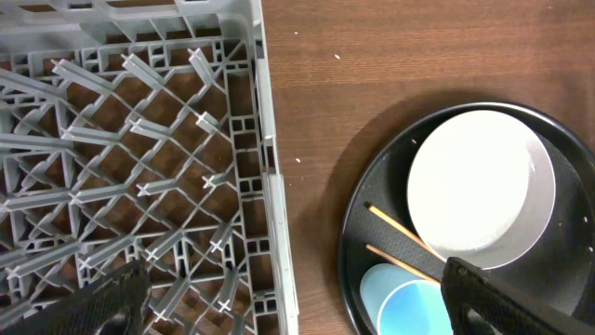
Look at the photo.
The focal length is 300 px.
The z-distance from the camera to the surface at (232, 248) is 330 millimetres.
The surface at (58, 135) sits 319 millimetres from the camera.
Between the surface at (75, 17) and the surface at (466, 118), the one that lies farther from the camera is the surface at (466, 118).
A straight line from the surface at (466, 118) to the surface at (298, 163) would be 200 millimetres long.
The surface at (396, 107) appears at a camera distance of 365 millimetres.
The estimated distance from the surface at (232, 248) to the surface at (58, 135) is 223 millimetres.
